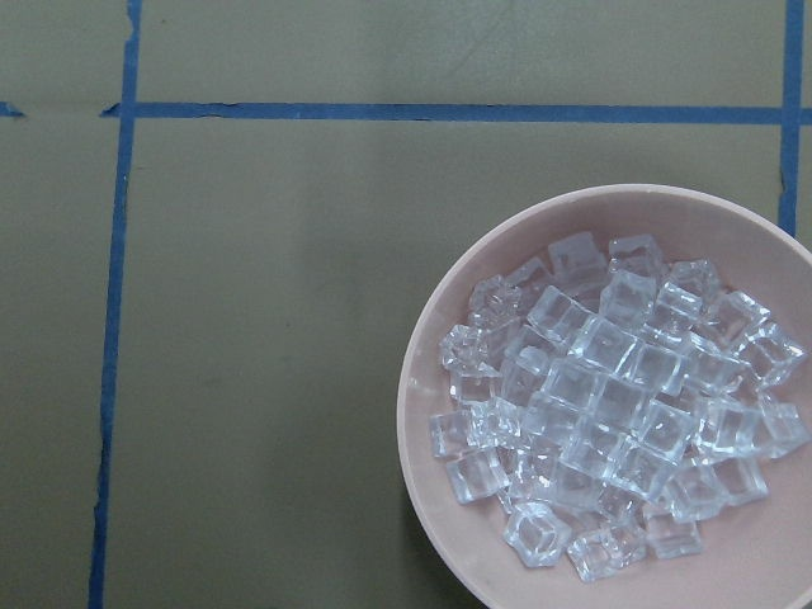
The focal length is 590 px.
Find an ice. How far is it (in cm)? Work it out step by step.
Location: (537, 533)
Endpoints: (513, 514), (558, 556)
Size in the image = sqrt((558 - 513)^2 + (556 - 514)^2) = 62 px
Physical size: about 3.0 cm
Depth = focal length * physical size / size in the image = 590 * 3.0 / 62 = 28.5 cm
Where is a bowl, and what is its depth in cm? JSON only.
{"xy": [754, 563], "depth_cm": 26.9}
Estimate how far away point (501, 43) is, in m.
0.355
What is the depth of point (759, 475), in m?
0.286
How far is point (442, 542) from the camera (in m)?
0.253
